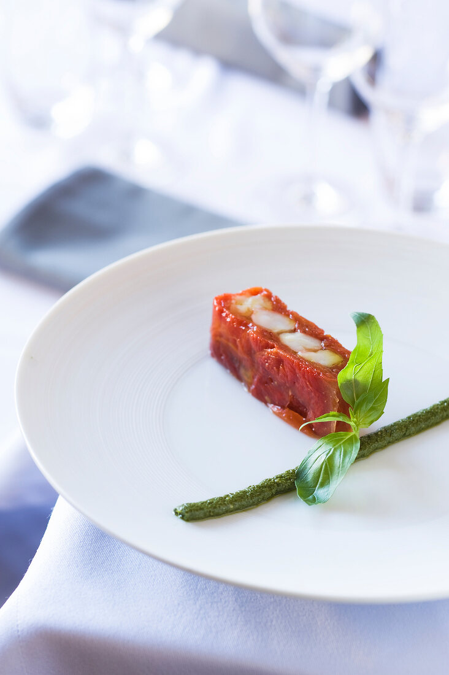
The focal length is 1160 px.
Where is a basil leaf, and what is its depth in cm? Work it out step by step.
Pixel: (362, 360)
Opposite edges: (353, 407), (372, 315)
Size in pixels = sqrt((372 - 353)^2 + (407 - 315)^2) = 94 px
True size: about 4.0 cm
Depth = focal length * true size / size in pixels = 1160 * 4.0 / 94 = 49.4 cm
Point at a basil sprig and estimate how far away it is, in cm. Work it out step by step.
Pixel: (360, 417)
Opposite edges: (313, 504), (379, 325)
Size in pixels = sqrt((379 - 313)^2 + (504 - 325)^2) = 191 px
True size: about 8.0 cm
Depth = focal length * true size / size in pixels = 1160 * 8.0 / 191 = 48.6 cm
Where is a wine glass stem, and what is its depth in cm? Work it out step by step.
Pixel: (314, 126)
Opposite edges: (310, 189), (318, 80)
Size in pixels = sqrt((318 - 310)^2 + (189 - 80)^2) = 109 px
True size: about 7.6 cm
Depth = focal length * true size / size in pixels = 1160 * 7.6 / 109 = 80.9 cm
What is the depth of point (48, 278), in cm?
67.2
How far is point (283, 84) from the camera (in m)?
0.938
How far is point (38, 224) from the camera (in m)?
0.713
